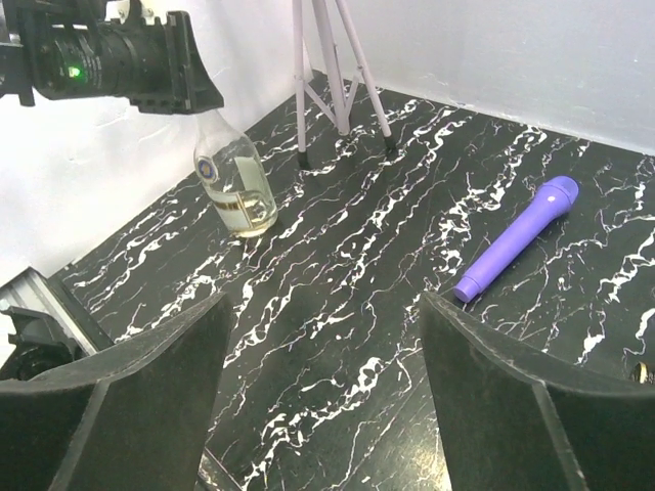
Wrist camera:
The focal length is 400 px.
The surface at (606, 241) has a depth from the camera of 51.9 centimetres.
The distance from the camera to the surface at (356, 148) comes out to 74.6 centimetres.
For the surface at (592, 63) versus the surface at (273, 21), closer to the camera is the surface at (592, 63).
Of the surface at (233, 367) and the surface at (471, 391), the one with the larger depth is the surface at (233, 367).
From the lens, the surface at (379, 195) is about 65.6 centimetres away.
